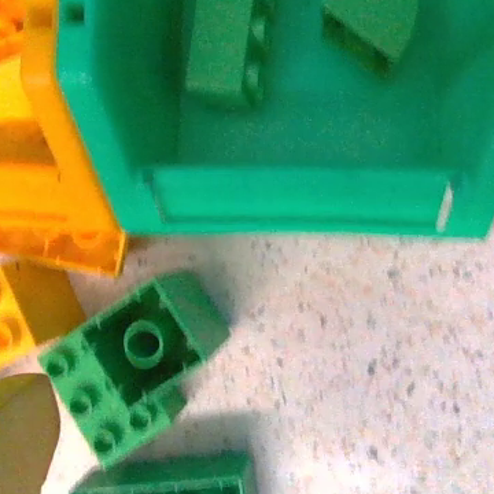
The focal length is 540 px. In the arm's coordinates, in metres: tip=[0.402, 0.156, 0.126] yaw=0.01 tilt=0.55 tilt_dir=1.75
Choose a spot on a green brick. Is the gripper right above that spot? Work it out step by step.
Green brick: pixel (188, 490)
Spot straight below the gripper: (317, 315)
Error right in the picture ~ -0.047 m
Error up in the picture ~ -0.062 m
Picture right, in the arm's axes = (cos(yaw), sin(yaw)) = (cos(0.01), sin(0.01)) = (1.000, 0.010)
Picture up, in the arm's axes = (-sin(yaw), cos(yaw)) = (-0.010, 1.000)
Move = error right * picture right + error up * picture up = -0.047 * (1.000, 0.010) + (-0.062) * (-0.010, 1.000) = (-0.046, -0.062) m
Target = tip + move = (0.402, 0.156) + (-0.046, -0.062) = (0.356, 0.094) m
Length of the move = sqrt((-0.046)**2 + (-0.062)**2) = 0.077 m
Lined up (within 0.02 m)? 0.077 >= 0.02, so no
